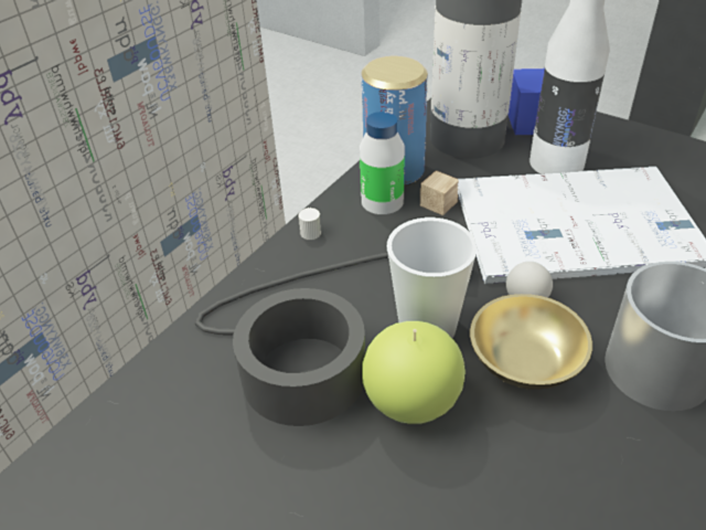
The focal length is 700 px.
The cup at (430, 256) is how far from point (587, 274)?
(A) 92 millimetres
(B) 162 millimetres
B
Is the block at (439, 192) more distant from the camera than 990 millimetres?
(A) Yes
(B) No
B
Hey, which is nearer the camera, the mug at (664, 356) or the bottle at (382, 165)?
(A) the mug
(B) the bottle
A
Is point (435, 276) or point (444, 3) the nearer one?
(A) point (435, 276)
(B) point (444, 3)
A
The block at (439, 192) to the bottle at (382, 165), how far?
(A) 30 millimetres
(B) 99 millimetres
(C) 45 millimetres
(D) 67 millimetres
D
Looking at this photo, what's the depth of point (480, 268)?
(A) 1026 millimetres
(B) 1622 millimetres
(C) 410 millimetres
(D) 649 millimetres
D
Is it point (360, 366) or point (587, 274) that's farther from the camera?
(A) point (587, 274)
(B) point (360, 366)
A
